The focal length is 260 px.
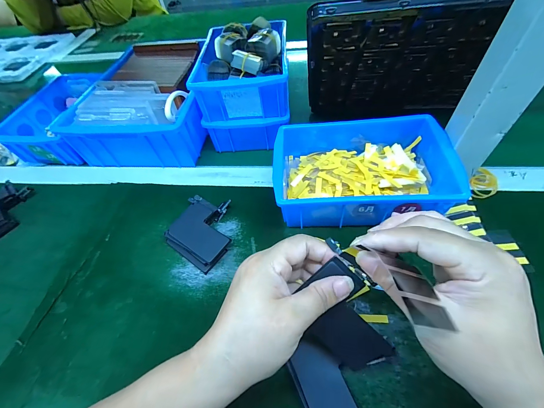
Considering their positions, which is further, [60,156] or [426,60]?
[60,156]

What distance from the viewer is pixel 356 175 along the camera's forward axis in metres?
0.323

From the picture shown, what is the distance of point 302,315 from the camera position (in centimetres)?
16.2

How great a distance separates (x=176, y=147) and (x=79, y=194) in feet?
0.577

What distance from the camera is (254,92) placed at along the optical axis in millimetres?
342

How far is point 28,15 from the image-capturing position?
0.840m

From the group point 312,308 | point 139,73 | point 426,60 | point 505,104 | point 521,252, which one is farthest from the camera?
point 139,73

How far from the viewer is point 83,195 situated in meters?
0.397

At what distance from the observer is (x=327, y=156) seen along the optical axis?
35.7 cm

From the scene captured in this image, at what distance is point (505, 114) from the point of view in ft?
0.819

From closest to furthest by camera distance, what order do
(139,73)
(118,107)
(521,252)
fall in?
(521,252) → (118,107) → (139,73)

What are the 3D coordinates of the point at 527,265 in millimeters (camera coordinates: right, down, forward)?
(271, 66, 272)

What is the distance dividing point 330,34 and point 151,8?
1.157 metres

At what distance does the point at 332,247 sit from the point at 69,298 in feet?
1.017

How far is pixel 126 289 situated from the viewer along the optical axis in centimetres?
29.5

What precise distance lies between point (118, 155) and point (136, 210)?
0.113 m

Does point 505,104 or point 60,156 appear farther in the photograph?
point 60,156

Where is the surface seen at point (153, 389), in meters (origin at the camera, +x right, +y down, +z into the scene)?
(-0.074, 0.116, 0.160)

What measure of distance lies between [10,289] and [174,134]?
27.1cm

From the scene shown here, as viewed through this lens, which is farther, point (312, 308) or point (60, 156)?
point (60, 156)

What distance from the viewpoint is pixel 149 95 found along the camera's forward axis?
1.348 feet

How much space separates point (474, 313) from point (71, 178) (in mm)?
531

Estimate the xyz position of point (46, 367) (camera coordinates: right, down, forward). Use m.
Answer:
(-0.225, 0.164, 0.256)
